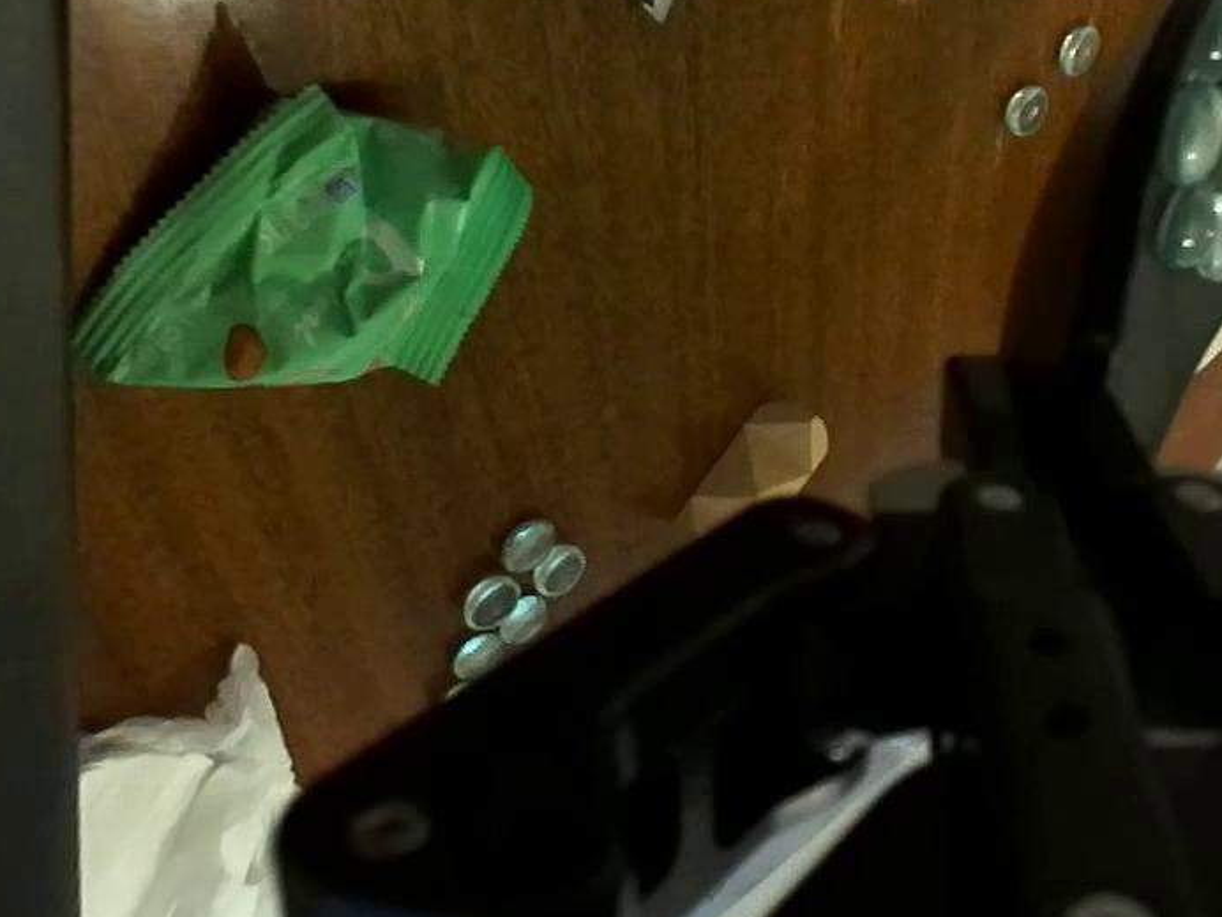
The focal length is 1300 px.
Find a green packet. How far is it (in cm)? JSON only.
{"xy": [311, 276], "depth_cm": 29.7}
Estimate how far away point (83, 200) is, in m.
0.281
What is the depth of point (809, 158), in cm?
43.8
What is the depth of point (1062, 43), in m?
0.503
